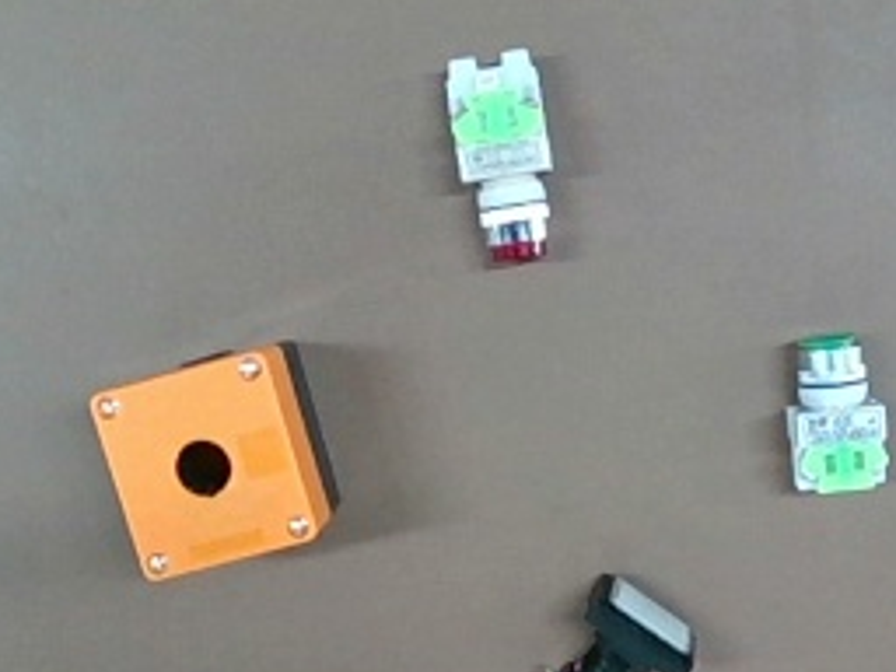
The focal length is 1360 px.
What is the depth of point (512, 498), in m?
0.590
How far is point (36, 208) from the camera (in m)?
0.570
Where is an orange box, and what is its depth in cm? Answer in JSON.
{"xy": [222, 481], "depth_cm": 53.5}
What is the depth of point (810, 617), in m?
0.599
